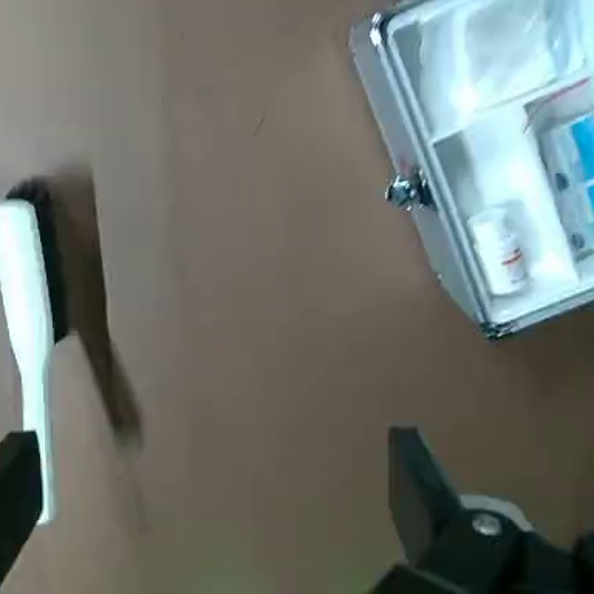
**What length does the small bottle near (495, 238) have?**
~63 mm

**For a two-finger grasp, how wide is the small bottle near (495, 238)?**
~31 mm

